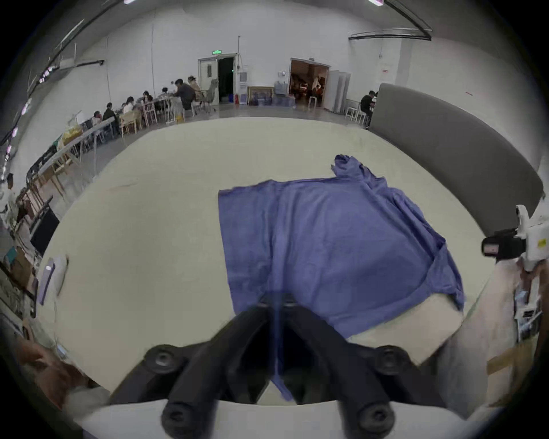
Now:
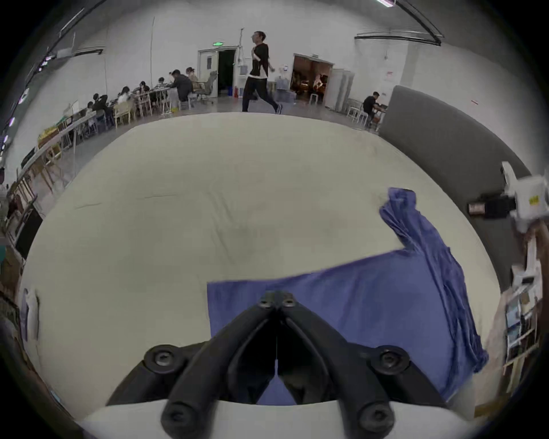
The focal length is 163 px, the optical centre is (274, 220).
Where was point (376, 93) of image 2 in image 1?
[372, 92]
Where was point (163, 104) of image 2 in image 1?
[167, 113]
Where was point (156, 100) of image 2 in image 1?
[160, 109]
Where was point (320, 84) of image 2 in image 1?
[318, 86]
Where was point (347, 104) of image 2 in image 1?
[345, 105]
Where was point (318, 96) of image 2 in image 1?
[317, 98]
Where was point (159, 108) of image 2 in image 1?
[164, 117]
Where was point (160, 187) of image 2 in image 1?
[190, 168]
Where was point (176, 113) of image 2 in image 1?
[180, 121]
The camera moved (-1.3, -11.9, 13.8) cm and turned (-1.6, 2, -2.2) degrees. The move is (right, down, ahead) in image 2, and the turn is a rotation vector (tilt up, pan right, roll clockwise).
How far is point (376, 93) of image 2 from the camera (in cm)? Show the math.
In image 1: (372, 92)
Lens distortion: too large to triangulate
Estimated depth ≈ 323.9 cm
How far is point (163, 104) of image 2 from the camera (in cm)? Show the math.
In image 1: (167, 113)
Lens distortion: too large to triangulate
Estimated depth ≈ 306.3 cm
